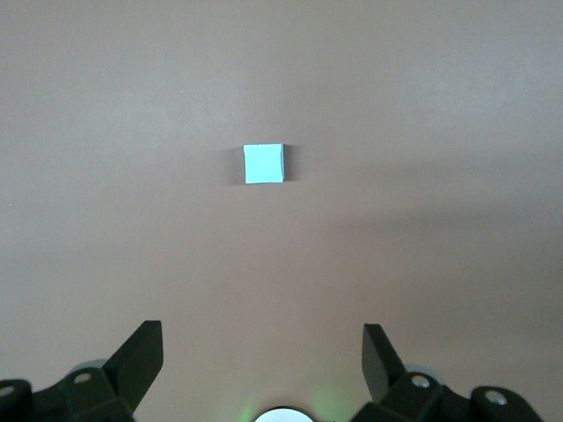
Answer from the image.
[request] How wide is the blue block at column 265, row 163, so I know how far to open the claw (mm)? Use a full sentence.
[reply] The blue block at column 265, row 163 measures 63 millimetres across.
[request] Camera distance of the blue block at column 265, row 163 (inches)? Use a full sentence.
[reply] The estimated depth of the blue block at column 265, row 163 from the camera is 20.7 inches.
